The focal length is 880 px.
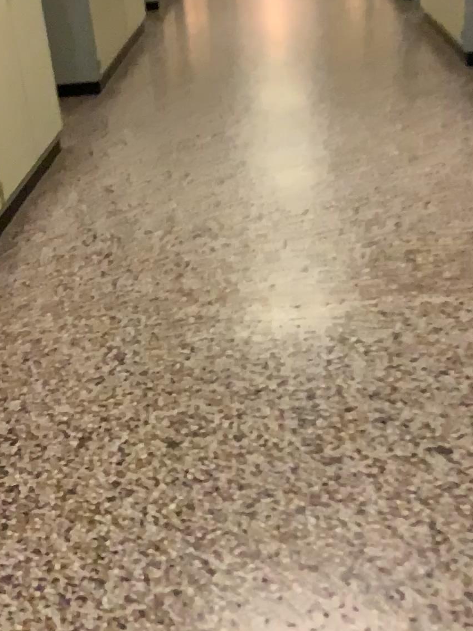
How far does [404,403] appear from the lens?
100 inches

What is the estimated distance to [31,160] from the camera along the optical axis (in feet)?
14.6

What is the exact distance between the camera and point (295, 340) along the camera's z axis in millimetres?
2914

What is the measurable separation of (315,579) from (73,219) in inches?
98.7

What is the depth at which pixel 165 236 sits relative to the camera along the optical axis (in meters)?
3.81

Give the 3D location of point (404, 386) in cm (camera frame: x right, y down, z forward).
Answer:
(50, 21, 263)

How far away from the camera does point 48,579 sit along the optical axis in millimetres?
2071

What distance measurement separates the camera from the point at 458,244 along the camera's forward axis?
3460 millimetres

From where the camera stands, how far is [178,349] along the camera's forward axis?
9.59 feet

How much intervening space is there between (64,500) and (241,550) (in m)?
0.50

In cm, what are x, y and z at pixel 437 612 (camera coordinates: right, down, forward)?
(42, 62, 189)

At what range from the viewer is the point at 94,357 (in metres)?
2.92

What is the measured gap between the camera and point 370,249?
350 cm

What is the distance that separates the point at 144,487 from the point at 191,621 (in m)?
0.46

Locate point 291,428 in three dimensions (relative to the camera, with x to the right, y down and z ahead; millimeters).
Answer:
(154, 315, 2494)
